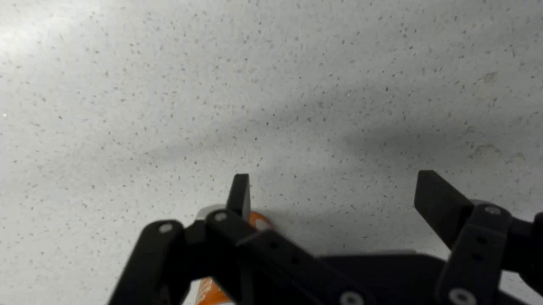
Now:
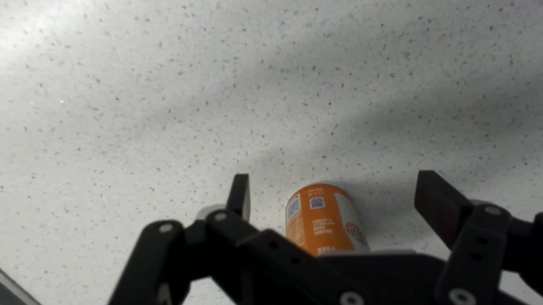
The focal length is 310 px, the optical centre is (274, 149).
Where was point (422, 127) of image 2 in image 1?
[335, 166]
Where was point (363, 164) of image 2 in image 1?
[285, 195]
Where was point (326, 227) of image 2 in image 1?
hidden
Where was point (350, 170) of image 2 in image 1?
[273, 199]
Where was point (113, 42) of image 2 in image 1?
[62, 67]
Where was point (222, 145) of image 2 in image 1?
[157, 168]
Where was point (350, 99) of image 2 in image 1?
[273, 136]
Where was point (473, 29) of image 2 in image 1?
[373, 88]
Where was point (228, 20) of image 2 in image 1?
[169, 60]
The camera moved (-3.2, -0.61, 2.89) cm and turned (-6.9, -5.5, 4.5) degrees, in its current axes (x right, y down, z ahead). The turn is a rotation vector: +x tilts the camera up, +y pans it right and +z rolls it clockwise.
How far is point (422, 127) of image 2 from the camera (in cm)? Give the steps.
Match in image 1: (335, 166)
Lens distortion: small
Without the rotation = (335, 166) rotated by (6.9, 5.5, -4.5) degrees = (366, 122)
Disparity in x = 366 - 422 = -56 px
Pixels from centre = 366 - 274 = 92 px
Depth = (focal length * move right - pixels from centre * move ahead) / disparity = (310 * (-3.2) - 92 * 2.89) / (-56) = (-992 - 265.88) / (-56) = -1257.88 / (-56) = 22.5 cm
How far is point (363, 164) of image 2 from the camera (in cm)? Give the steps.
Match in image 1: (285, 195)
Lens distortion: small
Without the rotation = (285, 195) rotated by (6.9, 5.5, -4.5) degrees = (317, 155)
Disparity in x = 317 - 363 = -46 px
Pixels from centre = 317 - 274 = 43 px
Depth = (focal length * move right - pixels from centre * move ahead) / disparity = (310 * (-3.2) - 43 * 2.89) / (-46) = (-992 - 124.27) / (-46) = -1116.27 / (-46) = 24.3 cm
